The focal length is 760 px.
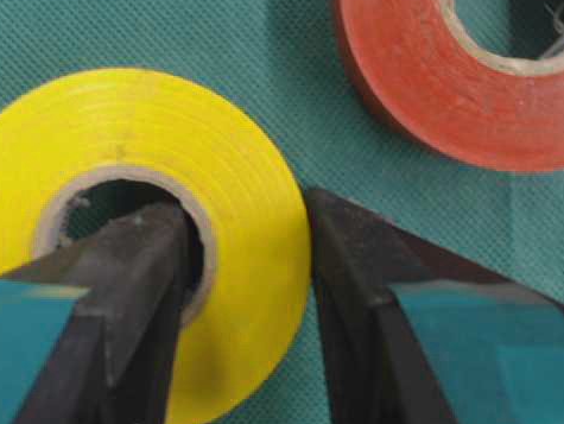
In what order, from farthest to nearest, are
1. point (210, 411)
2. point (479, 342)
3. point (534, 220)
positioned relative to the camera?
point (534, 220), point (210, 411), point (479, 342)

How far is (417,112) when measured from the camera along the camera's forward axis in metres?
0.154

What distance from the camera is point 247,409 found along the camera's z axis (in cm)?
17.9

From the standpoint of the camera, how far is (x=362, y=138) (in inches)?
6.82

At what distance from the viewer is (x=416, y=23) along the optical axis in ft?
0.499

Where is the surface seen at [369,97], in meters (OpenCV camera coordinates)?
(0.018, -0.024, 0.160)

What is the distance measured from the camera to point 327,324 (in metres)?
0.132

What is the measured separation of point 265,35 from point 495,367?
4.27 inches

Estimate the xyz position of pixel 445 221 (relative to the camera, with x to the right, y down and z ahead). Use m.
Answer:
(0.037, 0.002, 0.177)

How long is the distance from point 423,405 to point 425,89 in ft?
0.296

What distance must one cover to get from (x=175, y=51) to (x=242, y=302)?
0.060 meters

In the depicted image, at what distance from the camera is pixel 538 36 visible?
0.559 ft

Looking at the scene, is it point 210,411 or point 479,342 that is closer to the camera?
point 479,342

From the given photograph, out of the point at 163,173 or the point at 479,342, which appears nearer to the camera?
the point at 479,342

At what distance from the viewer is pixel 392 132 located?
0.173m

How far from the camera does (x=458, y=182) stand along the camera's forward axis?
17.6cm

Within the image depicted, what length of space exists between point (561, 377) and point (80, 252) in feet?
0.233

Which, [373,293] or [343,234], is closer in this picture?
[373,293]

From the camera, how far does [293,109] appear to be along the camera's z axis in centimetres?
17.2

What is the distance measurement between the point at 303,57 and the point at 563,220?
0.070 meters

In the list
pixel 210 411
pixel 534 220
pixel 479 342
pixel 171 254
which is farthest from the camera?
pixel 534 220

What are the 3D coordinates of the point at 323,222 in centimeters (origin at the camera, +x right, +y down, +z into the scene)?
(0.8, 0.2, 14.2)

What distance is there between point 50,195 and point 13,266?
1.5 cm
